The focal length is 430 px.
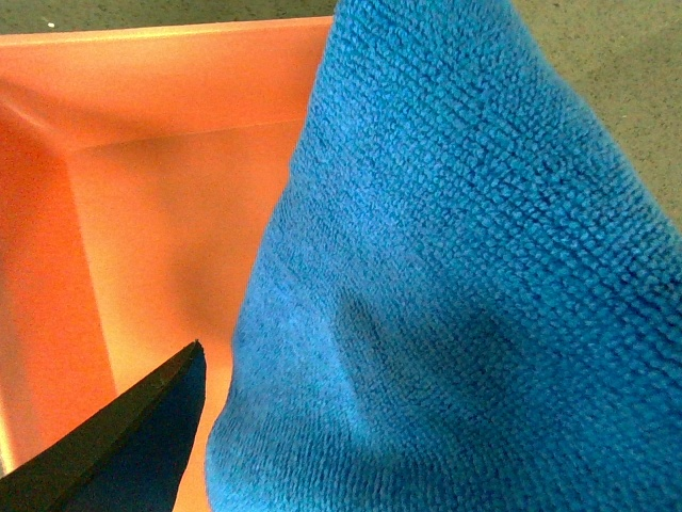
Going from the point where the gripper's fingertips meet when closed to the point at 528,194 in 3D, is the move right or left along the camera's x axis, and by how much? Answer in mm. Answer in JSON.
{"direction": "right", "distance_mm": 27}

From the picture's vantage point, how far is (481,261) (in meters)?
0.08

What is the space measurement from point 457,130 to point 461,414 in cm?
5.7

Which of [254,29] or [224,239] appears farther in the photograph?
[224,239]

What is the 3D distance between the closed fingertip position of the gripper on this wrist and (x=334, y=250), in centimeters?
2.8

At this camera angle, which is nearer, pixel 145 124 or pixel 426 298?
pixel 426 298

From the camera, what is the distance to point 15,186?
7.41 inches

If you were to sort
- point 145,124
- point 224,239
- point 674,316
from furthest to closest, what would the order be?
point 224,239 → point 145,124 → point 674,316

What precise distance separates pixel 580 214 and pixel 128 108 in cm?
21.5

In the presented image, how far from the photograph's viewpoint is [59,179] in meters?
0.23

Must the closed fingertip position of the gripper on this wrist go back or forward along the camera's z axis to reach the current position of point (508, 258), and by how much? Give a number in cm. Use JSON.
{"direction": "back", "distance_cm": 2.0}

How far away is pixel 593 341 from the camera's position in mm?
74

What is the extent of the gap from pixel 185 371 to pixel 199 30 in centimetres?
13.8

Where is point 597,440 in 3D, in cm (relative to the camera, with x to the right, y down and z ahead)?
(4.5, 3.1, 7.3)

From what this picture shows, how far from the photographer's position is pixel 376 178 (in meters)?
0.09

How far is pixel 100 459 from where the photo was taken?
2.57 inches

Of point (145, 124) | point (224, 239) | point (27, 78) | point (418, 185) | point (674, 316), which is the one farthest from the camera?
point (224, 239)

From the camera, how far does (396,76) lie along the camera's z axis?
88mm

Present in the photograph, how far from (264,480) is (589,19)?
38.5 cm

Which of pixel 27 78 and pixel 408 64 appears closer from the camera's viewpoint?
pixel 408 64

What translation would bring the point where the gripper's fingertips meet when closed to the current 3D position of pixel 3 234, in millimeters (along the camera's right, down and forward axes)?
(-147, -34, 73)

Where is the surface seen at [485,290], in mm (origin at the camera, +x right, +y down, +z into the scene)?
(28, 6, 83)

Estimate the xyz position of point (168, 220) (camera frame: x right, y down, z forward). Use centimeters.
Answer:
(-10.7, -2.5, 26.2)

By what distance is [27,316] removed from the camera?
6.95 inches

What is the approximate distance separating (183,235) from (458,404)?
0.724 feet

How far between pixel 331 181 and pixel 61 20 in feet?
0.82

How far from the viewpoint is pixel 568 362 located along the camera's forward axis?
76 mm
